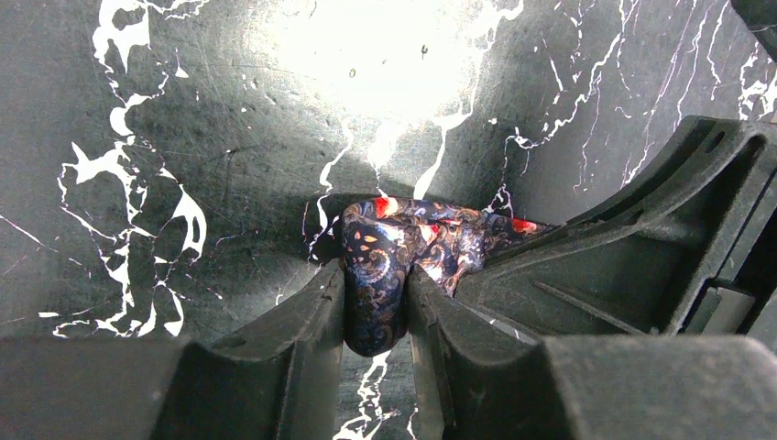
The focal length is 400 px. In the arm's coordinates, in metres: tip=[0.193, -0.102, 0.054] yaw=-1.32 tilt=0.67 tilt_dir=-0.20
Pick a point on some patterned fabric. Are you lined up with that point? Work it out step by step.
Patterned fabric: pixel (403, 233)
Where the gripper would land, going straight down: (374, 270)
Error right in the image: about 0.004 m
Error up in the image: about 0.020 m
Image right, in the arm's axes = (cos(yaw), sin(yaw)) = (cos(-1.32), sin(-1.32)) = (0.248, -0.969)
Image up, in the arm's axes = (-sin(yaw), cos(yaw)) = (0.969, 0.248)
Move = error right * image right + error up * image up = 0.004 * (0.248, -0.969) + 0.020 * (0.969, 0.248) = (0.020, 0.001) m
Target = tip + move = (0.193, -0.102) + (0.020, 0.001) = (0.213, -0.101) m
Distance to move = sqrt(0.020^2 + 0.001^2) = 0.02002 m
Lined up (within 0.02 m)? 0.02002 >= 0.02, so no
